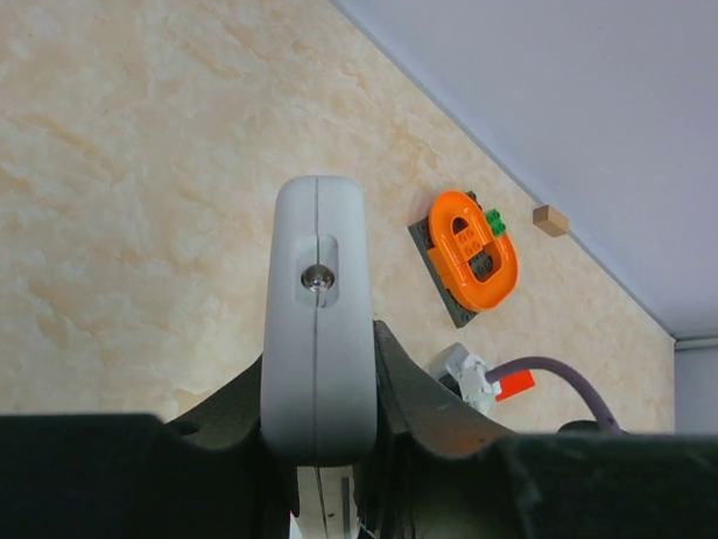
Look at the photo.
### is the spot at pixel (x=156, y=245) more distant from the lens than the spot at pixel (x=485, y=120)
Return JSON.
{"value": false}

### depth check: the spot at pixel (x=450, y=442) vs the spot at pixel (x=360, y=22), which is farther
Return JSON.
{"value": "spot at pixel (x=360, y=22)"}

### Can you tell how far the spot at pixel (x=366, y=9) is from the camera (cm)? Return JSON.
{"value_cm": 59.3}

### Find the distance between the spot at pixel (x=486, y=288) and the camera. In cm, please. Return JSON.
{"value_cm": 58.6}

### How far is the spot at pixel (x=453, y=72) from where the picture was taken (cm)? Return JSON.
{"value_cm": 63.5}

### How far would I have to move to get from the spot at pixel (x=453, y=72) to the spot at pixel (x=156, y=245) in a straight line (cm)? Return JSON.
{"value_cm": 43.8}

